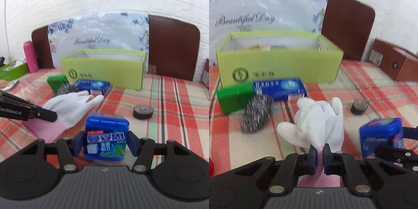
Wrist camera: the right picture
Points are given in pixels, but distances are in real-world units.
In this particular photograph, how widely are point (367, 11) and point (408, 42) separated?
38.4 cm

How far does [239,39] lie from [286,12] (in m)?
0.154

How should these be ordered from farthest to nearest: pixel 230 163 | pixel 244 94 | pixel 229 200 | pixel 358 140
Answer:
pixel 358 140 > pixel 244 94 > pixel 230 163 > pixel 229 200

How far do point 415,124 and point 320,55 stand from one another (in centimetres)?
31.1

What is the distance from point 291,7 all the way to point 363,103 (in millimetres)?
329

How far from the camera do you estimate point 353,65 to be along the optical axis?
1.608 feet

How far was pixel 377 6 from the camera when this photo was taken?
1.452 ft

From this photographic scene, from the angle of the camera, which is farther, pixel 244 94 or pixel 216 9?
pixel 216 9

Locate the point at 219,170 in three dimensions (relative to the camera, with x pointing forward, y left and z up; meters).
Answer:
(0.158, 0.134, -0.091)

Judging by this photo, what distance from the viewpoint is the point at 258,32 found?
0.357 m

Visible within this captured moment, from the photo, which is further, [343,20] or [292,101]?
[343,20]

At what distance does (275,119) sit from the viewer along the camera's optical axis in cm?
25.0

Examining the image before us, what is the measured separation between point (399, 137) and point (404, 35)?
26.69 inches

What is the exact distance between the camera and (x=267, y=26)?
361mm

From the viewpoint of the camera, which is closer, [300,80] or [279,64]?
[279,64]

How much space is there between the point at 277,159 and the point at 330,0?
1.481 feet

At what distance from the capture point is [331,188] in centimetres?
5.9

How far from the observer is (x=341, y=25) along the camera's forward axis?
0.442 m

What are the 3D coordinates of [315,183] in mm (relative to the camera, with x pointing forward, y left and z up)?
(116, -1, -69)

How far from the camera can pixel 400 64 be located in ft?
1.476

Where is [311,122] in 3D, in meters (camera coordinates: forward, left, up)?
(0.152, 0.002, -0.019)

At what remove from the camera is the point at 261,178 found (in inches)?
2.71

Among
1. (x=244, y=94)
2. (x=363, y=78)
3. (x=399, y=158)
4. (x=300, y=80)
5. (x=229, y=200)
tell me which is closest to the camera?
(x=229, y=200)
